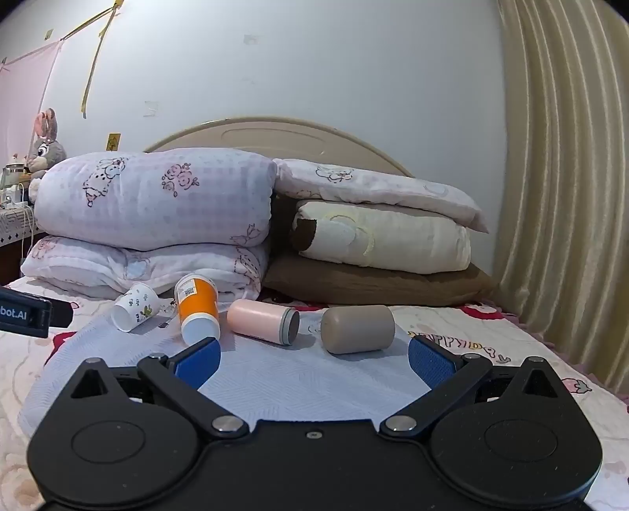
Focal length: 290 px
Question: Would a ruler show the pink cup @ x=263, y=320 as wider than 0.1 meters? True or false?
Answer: False

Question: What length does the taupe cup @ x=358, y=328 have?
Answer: Around 12.0 centimeters

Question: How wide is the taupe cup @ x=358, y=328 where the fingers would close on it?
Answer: Around 7.2 centimeters

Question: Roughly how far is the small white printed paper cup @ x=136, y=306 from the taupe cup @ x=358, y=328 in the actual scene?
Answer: Around 36.5 centimeters

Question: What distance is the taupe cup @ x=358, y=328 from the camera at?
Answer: Around 43.3 centimeters

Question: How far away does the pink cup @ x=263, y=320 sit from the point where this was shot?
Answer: Around 45.0 centimeters

